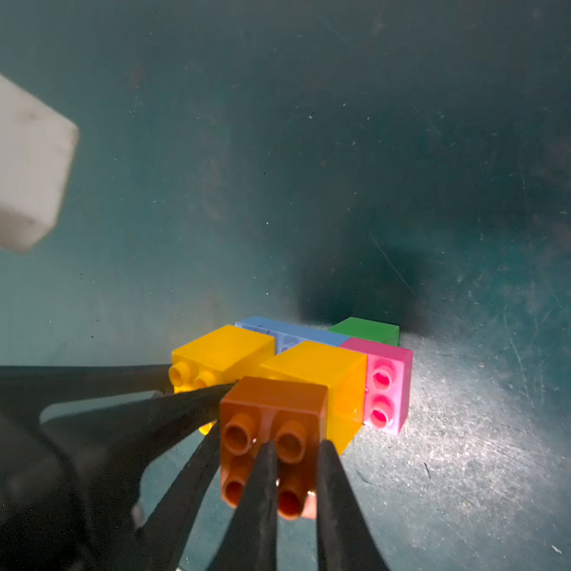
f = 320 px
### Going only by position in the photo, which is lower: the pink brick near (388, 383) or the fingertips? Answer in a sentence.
The fingertips are lower in the photo.

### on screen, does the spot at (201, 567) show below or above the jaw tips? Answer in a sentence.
The spot at (201, 567) appears below the jaw tips in the photo.

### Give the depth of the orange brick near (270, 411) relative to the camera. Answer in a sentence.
The distance between the lens and the orange brick near (270, 411) is 9.1 centimeters.

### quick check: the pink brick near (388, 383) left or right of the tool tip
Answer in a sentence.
With the gripper as reference, the pink brick near (388, 383) sits to the right.

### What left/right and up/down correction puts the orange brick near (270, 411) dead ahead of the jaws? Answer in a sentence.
Centering the claw on the orange brick near (270, 411) means moving it 0.5 centimeters left and 1.6 centimeters up.

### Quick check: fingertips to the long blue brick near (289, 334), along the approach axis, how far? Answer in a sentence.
Along where the gripper points, the separation between its tips and the long blue brick near (289, 334) is 7.0 centimeters.

